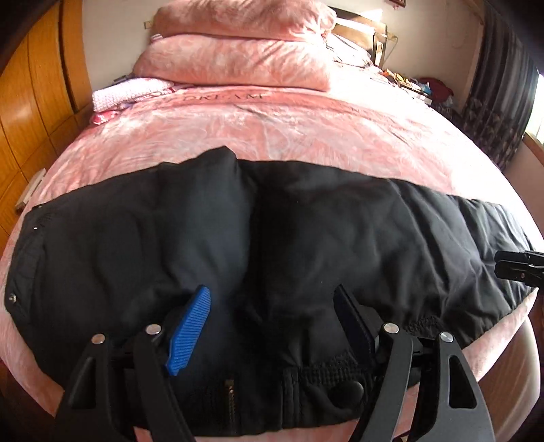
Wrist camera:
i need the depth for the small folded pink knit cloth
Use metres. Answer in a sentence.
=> That's 0.403 m.
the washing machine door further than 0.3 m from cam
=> I don't see the washing machine door anywhere in the frame.
